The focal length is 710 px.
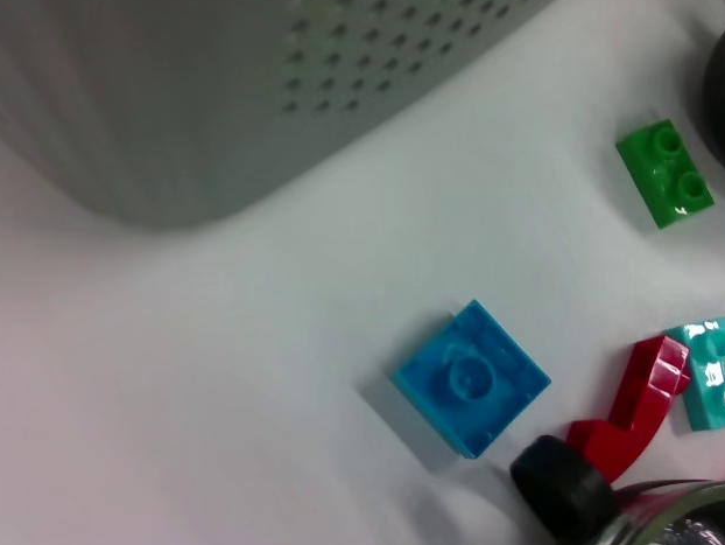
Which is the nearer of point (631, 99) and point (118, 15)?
point (118, 15)

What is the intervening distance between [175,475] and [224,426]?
0.70 inches

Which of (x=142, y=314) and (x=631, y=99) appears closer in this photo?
(x=142, y=314)

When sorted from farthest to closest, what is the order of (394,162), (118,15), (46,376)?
(394,162) → (46,376) → (118,15)

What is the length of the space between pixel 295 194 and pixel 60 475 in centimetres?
10.2

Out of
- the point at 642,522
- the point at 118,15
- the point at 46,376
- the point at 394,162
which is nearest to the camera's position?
the point at 118,15

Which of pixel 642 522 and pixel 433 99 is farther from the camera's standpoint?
pixel 433 99

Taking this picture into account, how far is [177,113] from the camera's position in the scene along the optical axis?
4.94 inches

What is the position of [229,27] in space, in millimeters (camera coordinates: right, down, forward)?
(-20, -38, 110)

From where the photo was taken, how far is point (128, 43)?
10.0cm

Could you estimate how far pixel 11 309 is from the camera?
19.6 centimetres

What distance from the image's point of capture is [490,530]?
0.658ft

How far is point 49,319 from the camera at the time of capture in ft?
0.648

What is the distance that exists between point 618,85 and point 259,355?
0.152 metres

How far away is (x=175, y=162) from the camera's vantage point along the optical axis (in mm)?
145

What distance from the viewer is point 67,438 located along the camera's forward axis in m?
0.190

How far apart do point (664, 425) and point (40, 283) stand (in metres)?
0.186

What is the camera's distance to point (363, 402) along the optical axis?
0.671 feet

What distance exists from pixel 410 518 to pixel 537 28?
0.166 metres

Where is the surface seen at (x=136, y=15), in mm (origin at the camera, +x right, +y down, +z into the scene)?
(-30, -34, 95)

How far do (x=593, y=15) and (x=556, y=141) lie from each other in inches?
2.02

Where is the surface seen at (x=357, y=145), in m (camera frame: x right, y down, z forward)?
(-0.002, -0.040, 0.225)

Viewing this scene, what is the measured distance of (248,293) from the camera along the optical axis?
208 millimetres
